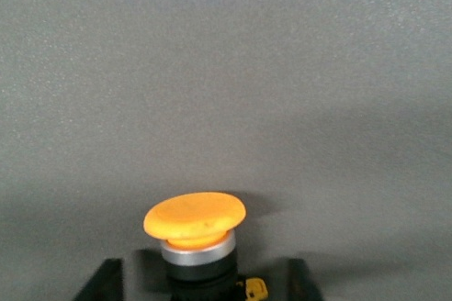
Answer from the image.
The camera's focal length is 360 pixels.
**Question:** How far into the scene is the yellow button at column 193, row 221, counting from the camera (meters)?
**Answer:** 0.133 m or so.

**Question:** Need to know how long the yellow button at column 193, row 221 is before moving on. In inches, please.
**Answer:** It measures roughly 1.6 in.

